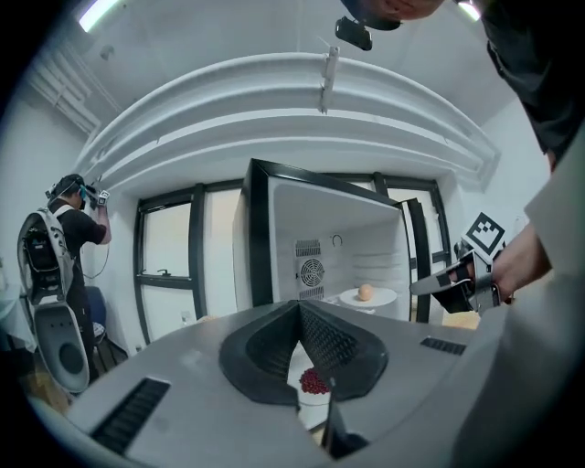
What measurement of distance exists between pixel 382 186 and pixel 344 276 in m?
1.103

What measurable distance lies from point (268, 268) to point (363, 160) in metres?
1.195

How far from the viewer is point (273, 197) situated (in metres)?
0.155

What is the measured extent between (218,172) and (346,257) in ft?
3.676

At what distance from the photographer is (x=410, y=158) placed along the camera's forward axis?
0.903m

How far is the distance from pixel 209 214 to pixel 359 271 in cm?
123.6

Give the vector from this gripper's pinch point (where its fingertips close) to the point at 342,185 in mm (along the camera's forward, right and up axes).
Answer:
(102, 69, 133)

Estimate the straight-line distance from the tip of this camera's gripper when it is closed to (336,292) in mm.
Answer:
380

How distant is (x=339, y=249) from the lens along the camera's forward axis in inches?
18.48

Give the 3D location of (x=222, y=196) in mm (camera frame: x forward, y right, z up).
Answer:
(1144, -655, 335)

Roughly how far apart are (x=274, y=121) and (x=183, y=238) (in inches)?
48.39

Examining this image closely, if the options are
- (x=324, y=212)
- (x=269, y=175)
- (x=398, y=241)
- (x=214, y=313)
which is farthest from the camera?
(x=214, y=313)

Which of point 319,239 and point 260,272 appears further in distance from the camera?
point 319,239

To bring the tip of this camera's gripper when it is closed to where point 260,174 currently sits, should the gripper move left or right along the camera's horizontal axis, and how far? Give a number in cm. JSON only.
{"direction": "left", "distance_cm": 4.7}

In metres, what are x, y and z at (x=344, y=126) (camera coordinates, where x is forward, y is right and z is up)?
(0.860, 0.371, 0.815)

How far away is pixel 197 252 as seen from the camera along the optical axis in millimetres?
1006

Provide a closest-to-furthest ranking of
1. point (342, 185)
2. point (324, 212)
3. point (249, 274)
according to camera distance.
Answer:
point (249, 274) < point (342, 185) < point (324, 212)

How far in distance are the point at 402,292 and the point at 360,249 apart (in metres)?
0.191

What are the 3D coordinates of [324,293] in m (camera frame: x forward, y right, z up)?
(0.412, 0.091, -0.190)

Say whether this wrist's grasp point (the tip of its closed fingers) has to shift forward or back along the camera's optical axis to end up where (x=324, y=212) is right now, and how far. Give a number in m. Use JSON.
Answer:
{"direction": "forward", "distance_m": 0.169}

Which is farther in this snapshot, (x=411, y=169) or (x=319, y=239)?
(x=411, y=169)

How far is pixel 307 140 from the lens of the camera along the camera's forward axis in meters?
0.894

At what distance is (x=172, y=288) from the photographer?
3.196 ft

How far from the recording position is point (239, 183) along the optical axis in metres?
1.133

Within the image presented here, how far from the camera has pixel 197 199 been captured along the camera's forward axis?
1066 mm

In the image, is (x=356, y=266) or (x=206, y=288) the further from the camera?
(x=206, y=288)

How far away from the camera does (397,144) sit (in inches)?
35.99
